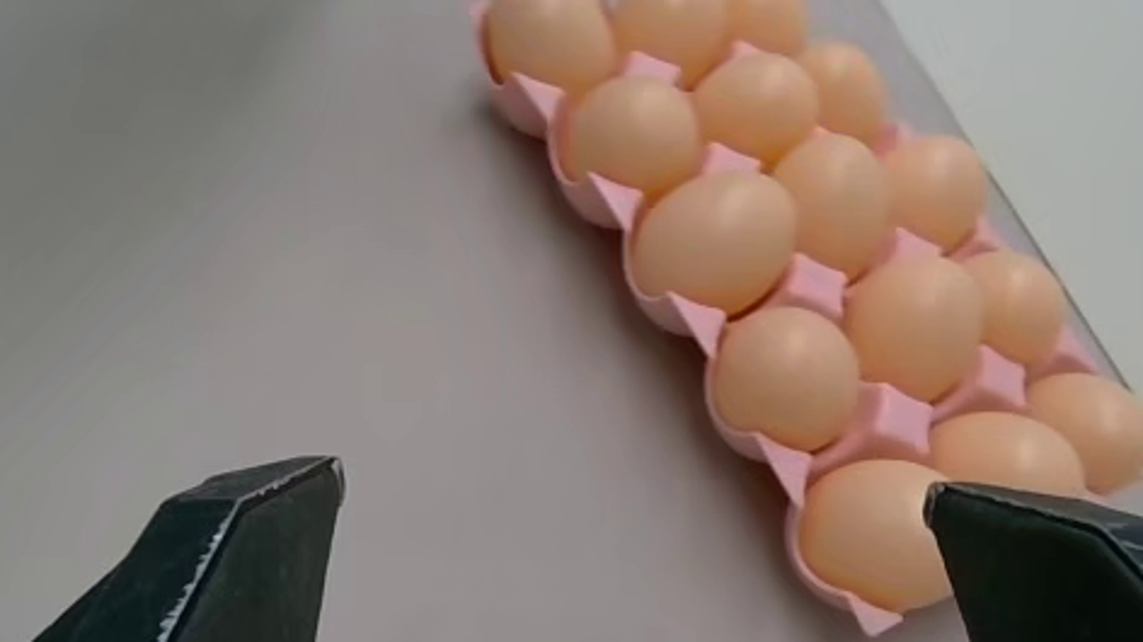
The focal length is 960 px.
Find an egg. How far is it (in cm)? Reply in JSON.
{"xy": [863, 536], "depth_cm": 23.1}
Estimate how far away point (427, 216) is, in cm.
28.7
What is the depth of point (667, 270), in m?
0.257
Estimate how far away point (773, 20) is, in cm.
33.4
